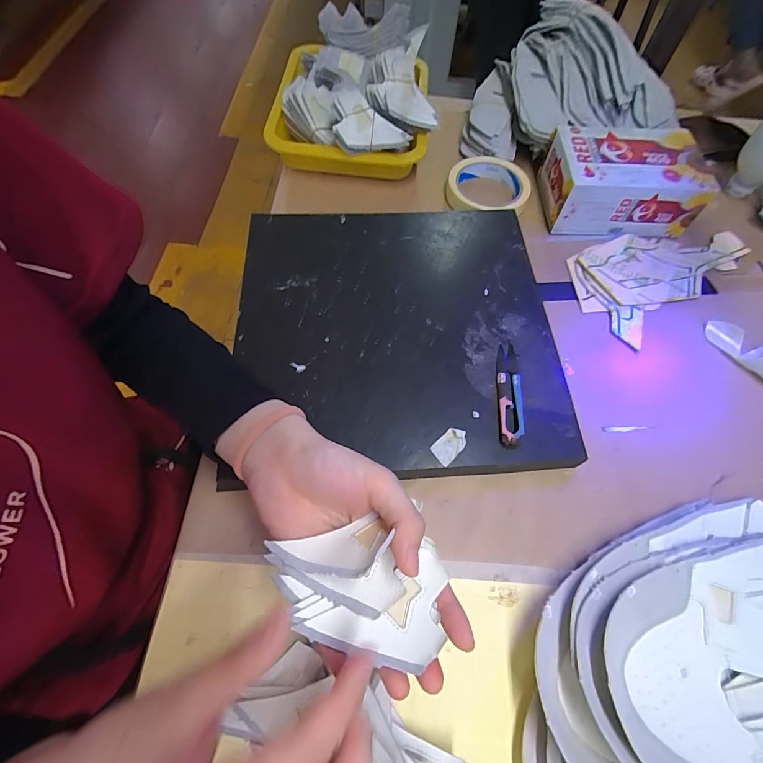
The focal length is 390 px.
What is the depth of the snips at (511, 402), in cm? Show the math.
Opposite edges: (505, 343), (512, 448)
Real size ≈ 9.3 cm
Size in the image = sqrt((512 - 505)^2 + (448 - 343)^2) = 105 px
Depth = focal length * real size / size in the image = 390 * 9.3 / 105 = 34.5 cm
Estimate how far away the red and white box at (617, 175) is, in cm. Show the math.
Opposite edges: (537, 181), (720, 186)
Real size ≈ 21.7 cm
Size in the image = sqrt((720 - 537)^2 + (186 - 181)^2) = 183 px
Depth = focal length * real size / size in the image = 390 * 21.7 / 183 = 46.2 cm
